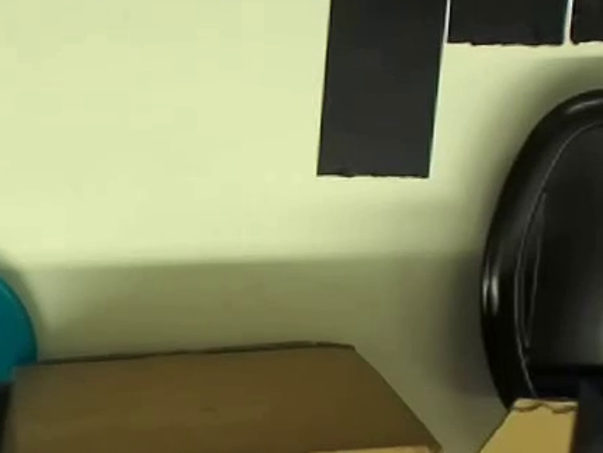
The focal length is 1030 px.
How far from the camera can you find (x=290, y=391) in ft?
1.423

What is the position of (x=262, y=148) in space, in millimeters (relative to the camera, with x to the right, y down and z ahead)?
(-18, -35, 467)

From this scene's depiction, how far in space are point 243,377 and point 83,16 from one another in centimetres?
17.0

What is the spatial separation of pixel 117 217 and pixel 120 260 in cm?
2.1

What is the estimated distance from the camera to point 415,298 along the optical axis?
1.633ft

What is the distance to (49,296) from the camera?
46.4 centimetres

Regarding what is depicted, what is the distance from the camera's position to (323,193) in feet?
1.568

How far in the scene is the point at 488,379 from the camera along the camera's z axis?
1.685ft

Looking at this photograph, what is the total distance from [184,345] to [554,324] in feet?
0.561

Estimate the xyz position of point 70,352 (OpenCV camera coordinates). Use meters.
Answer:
(-0.107, 0.059, 0.472)

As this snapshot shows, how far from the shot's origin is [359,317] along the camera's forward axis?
49.5 centimetres

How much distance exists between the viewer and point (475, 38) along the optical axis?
1.559 feet

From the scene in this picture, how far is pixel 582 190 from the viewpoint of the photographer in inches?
19.65

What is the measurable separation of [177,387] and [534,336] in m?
0.177

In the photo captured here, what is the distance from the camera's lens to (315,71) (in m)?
0.464

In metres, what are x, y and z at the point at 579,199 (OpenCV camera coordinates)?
(0.121, -0.011, 0.499)

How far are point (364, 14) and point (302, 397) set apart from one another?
0.545 ft

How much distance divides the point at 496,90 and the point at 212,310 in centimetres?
15.7
